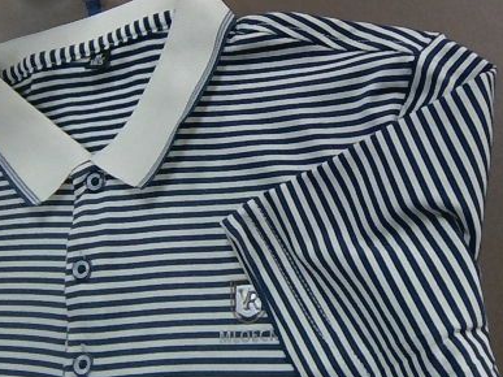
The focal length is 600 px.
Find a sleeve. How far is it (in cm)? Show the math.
Location: (359, 250)
Opposite edges: (249, 276), (477, 255)
Span in pixels = sqrt((477 - 249)^2 + (276 - 255)^2) = 229 px
Real span ≈ 11.2 cm
Depth = focal length * real span / span in pixels = 600 * 11.2 / 229 = 29.3 cm
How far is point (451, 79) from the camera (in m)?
0.29
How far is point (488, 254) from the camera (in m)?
0.28
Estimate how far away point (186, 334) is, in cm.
30.6
